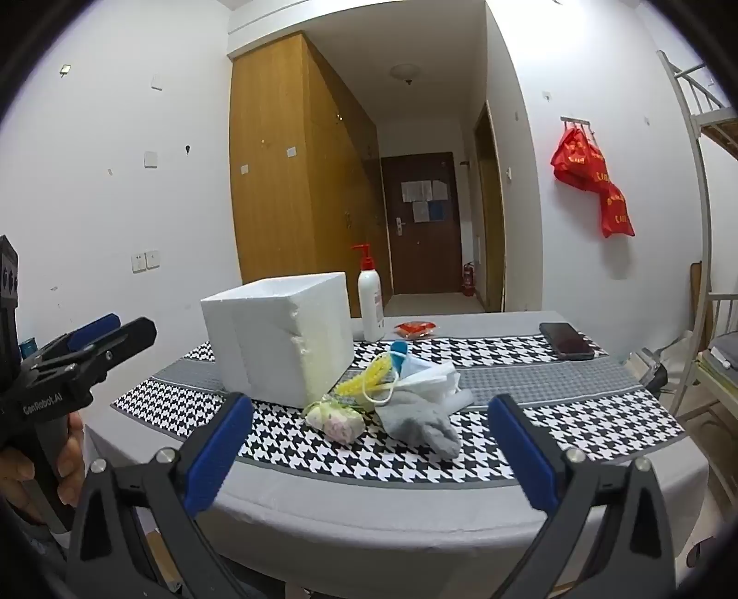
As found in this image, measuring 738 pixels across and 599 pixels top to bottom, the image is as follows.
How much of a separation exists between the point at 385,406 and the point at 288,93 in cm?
191.3

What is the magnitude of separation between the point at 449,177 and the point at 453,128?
2.587ft

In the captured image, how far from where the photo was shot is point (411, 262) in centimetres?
403.8

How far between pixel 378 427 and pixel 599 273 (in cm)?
155.5

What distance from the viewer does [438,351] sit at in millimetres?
507

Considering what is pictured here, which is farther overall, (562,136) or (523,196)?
(523,196)

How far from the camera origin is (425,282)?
407.6 centimetres

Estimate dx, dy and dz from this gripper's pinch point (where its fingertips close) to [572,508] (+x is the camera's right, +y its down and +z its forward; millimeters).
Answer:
(47, 10, -88)

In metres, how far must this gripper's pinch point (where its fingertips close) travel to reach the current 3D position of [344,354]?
0.337

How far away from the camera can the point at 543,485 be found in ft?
0.193

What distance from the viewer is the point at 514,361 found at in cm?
42.8

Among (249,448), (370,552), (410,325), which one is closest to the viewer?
(370,552)

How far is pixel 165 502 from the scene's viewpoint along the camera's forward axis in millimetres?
43

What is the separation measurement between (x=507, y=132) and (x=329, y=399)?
1948 millimetres

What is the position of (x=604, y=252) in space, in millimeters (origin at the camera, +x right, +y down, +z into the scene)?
(1291, -335, 1123)

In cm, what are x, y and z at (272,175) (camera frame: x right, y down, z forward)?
(-60.3, -86.0, 153.8)

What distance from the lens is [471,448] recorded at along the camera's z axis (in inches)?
10.35

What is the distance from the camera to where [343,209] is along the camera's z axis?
2135mm

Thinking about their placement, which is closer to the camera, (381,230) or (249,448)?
(249,448)

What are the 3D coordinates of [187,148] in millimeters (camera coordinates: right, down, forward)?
(-1057, -957, 1172)

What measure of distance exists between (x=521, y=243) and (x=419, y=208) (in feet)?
8.036

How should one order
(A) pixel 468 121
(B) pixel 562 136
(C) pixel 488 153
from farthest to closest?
(A) pixel 468 121
(C) pixel 488 153
(B) pixel 562 136

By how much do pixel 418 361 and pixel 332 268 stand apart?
1.572m

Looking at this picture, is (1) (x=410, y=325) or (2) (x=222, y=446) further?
(1) (x=410, y=325)

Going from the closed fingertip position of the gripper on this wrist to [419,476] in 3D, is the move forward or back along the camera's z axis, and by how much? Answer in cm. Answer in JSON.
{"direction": "forward", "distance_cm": 10.9}

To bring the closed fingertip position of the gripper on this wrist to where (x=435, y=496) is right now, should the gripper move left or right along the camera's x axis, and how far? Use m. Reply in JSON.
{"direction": "right", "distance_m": 0.058}

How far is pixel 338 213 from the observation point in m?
2.030
